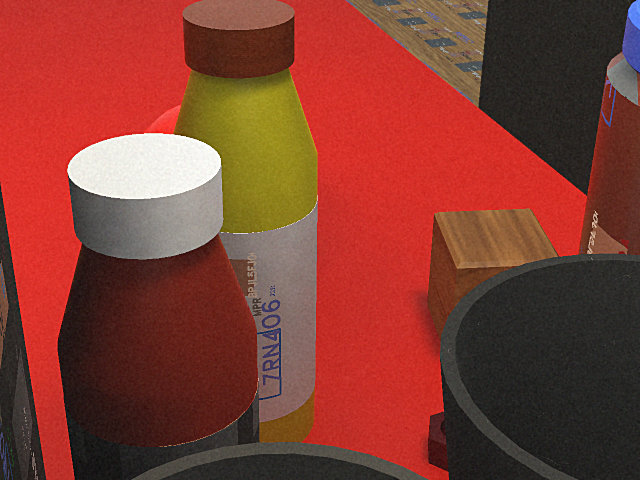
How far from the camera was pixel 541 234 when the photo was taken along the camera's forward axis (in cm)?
37.0

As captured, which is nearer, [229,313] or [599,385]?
[229,313]

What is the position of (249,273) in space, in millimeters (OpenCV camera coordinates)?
(-20, 9, 295)

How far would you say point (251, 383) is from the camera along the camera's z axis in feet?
0.740

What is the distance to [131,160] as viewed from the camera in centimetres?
20.8

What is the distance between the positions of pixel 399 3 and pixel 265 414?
3.363 metres

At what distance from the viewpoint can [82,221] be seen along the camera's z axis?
0.202 metres

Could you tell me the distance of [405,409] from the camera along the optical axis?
13.85 inches

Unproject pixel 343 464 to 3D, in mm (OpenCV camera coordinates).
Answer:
(4, 38, 177)

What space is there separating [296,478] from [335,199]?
1.018ft

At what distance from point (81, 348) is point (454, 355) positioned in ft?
0.246

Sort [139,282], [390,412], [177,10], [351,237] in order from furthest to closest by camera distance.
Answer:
1. [177,10]
2. [351,237]
3. [390,412]
4. [139,282]

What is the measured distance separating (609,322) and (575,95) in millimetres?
778

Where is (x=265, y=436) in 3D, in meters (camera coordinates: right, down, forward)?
(-0.017, 0.061, 0.325)

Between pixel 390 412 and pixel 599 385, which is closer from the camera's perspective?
pixel 599 385

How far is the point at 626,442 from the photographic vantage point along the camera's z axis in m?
0.258

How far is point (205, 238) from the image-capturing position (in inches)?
8.07

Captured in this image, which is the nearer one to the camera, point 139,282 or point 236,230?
point 139,282

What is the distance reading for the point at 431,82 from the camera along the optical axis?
0.617 meters

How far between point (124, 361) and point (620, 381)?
0.121 m

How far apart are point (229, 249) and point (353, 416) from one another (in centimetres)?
8.8

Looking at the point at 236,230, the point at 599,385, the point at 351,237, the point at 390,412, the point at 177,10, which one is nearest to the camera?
the point at 599,385

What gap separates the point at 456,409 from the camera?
0.196 metres
